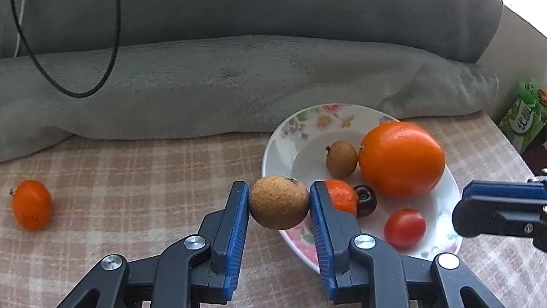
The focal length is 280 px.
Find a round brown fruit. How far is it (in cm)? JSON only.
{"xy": [278, 202], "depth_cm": 10.8}
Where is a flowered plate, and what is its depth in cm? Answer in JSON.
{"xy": [285, 134], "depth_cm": 22.4}
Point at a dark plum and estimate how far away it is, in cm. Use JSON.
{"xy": [366, 200], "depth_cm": 19.5}
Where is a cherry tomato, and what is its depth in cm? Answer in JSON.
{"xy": [404, 228], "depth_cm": 17.9}
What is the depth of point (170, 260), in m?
0.070
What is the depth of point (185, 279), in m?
0.064
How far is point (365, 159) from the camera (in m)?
0.210
